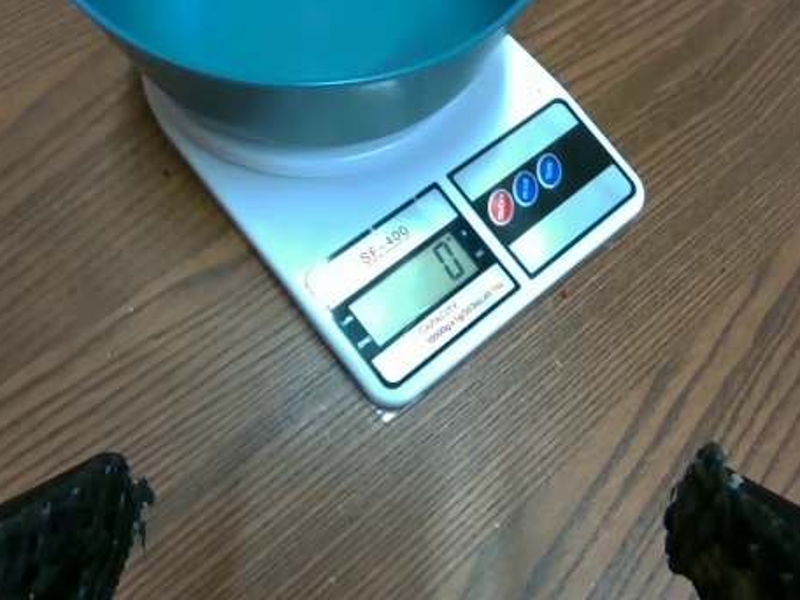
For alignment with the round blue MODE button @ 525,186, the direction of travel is right.
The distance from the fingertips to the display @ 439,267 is 0.139 m.
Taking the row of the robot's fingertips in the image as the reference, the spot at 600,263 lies above it.
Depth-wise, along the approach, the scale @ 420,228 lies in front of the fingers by 0.146 m.
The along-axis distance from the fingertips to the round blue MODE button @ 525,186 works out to 0.165 m.
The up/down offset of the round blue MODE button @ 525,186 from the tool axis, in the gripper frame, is 0.003 m up.
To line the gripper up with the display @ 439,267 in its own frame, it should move 0.009 m right and 0.021 m down.
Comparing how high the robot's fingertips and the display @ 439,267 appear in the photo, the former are lower.
